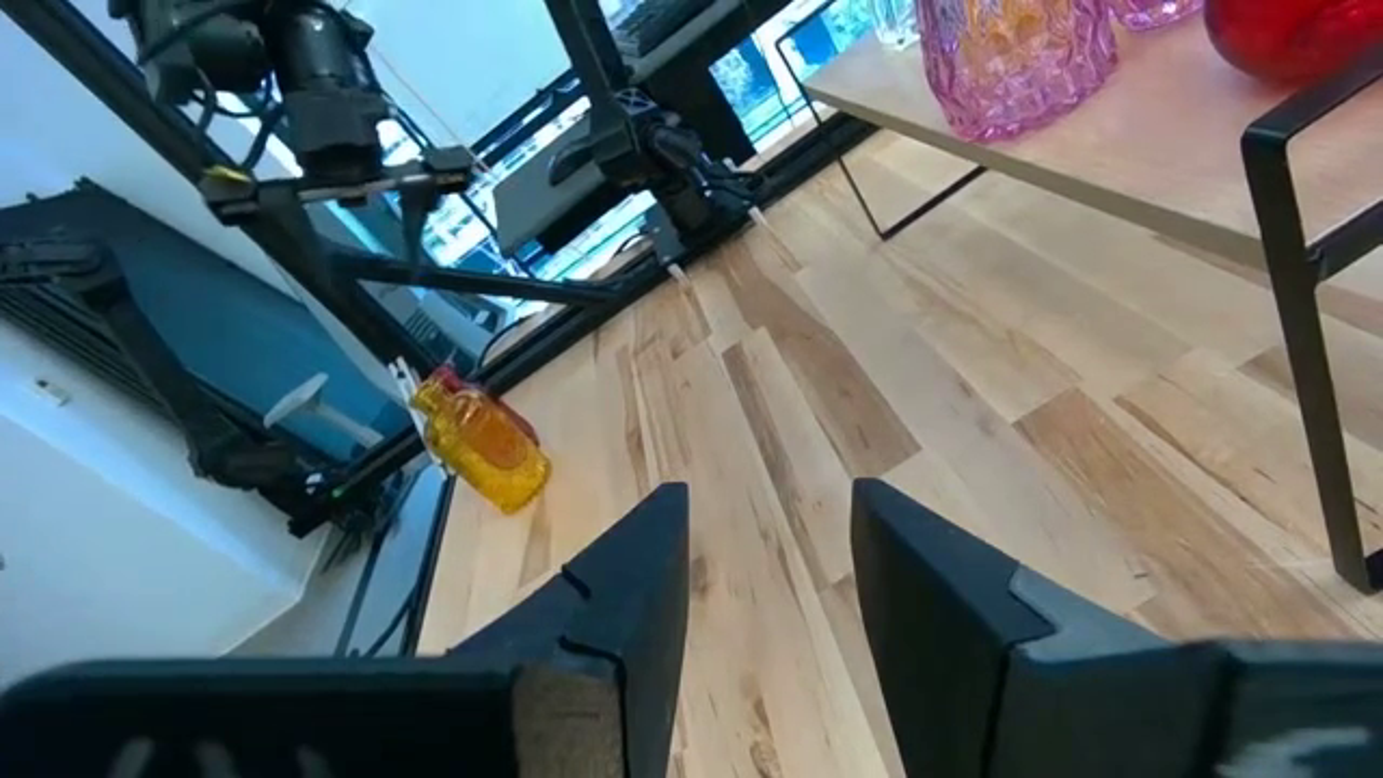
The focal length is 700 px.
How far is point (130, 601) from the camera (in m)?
2.808
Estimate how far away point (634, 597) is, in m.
0.068
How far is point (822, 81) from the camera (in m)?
0.483
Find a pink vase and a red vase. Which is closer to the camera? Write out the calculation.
Pink vase: pixel (1021, 55), depth ~ 26.5 cm
Red vase: pixel (1284, 39), depth ~ 19.6 cm
Compare the depths: 19.6 < 26.5
Answer: red vase
